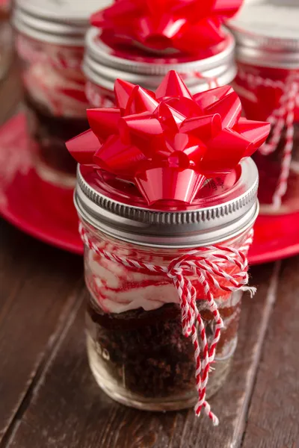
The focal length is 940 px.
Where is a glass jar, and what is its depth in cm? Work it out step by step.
Position in the image: (149, 296)
Edges: (142, 408), (167, 213)
Span in the image = sqrt((167 - 142)**2 + (408 - 213)**2) = 197 px
True span ~ 8.2 cm
Distance = focal length * true span / span in the image = 940 * 8.2 / 197 = 39.1 cm
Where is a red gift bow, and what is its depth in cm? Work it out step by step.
Position in the image: (168, 138)
Edges: (66, 144), (268, 132)
Span in the image = sqrt((268 - 66)**2 + (144 - 132)**2) = 202 px
True span ~ 8.0 cm
Distance = focal length * true span / span in the image = 940 * 8.0 / 202 = 37.2 cm
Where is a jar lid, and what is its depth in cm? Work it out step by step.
Position in the image: (167, 222)
Edges: (77, 210), (256, 212)
Span in the image = sqrt((256 - 77)**2 + (212 - 210)**2) = 179 px
True span ~ 7.2 cm
Distance = focal length * true span / span in the image = 940 * 7.2 / 179 = 37.8 cm
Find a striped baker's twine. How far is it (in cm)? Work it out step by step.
Position in the image: (188, 298)
Edges: (178, 257), (218, 422)
Span in the image = sqrt((218 - 178)**2 + (422 - 257)**2) = 170 px
True span ~ 6.8 cm
Distance = focal length * true span / span in the image = 940 * 6.8 / 170 = 37.6 cm
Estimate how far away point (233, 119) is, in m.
0.384
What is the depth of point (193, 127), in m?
0.368
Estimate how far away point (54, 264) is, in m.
0.511
